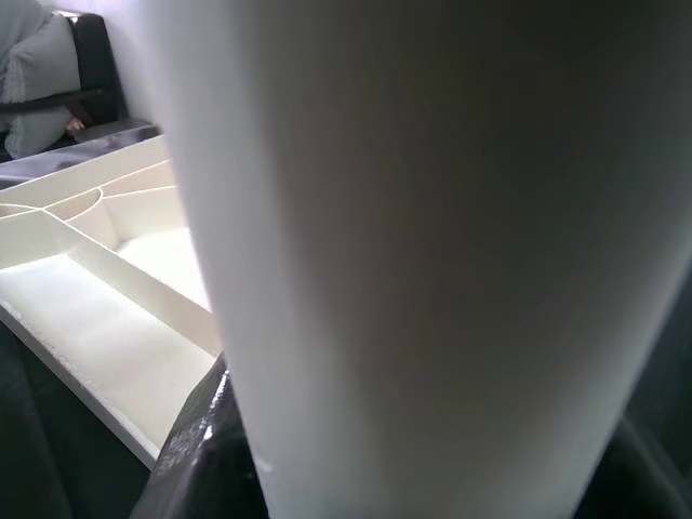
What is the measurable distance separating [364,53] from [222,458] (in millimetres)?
56

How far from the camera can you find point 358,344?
0.058 meters

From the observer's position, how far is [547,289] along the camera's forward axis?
5.2cm

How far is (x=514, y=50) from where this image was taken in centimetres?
4.3

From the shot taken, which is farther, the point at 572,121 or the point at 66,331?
the point at 66,331

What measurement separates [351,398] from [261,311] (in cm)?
1.8

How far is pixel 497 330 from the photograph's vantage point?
0.177 ft

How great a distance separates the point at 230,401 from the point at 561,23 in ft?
0.210

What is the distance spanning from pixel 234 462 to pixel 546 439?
4.4cm

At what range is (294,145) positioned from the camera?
0.051m

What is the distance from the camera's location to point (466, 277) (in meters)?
0.052

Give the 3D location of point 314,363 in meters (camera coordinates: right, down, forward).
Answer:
(-0.004, 0.015, 0.061)

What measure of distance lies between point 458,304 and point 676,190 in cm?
2.9

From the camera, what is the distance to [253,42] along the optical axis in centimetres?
4.8

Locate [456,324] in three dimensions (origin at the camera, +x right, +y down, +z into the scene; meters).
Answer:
(0.014, 0.009, 0.054)

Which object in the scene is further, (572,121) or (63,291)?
(63,291)

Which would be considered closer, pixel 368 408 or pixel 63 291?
pixel 368 408

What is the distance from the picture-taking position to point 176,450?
0.062 meters

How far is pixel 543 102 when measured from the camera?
0.146 feet

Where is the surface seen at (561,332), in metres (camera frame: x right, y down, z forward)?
(0.027, 0.010, 0.055)

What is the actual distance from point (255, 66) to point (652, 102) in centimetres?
4.3
